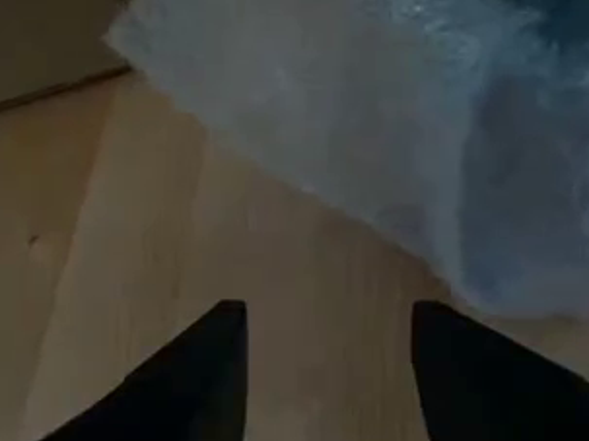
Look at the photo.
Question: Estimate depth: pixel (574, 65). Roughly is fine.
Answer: 11 centimeters or so.

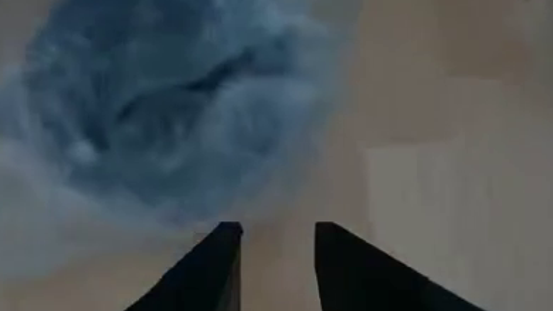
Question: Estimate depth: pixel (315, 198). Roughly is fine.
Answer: 23 centimeters or so.

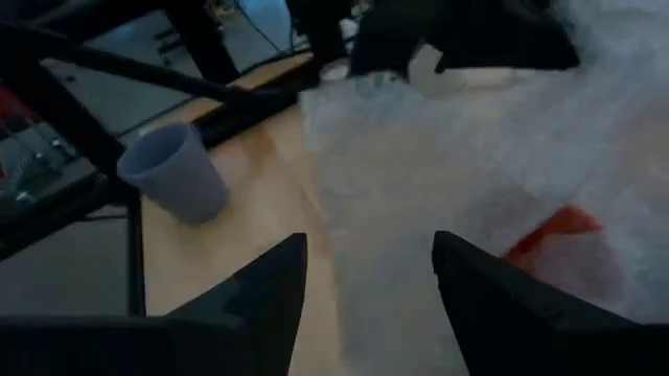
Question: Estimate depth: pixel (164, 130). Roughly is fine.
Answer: 41 centimeters or so.

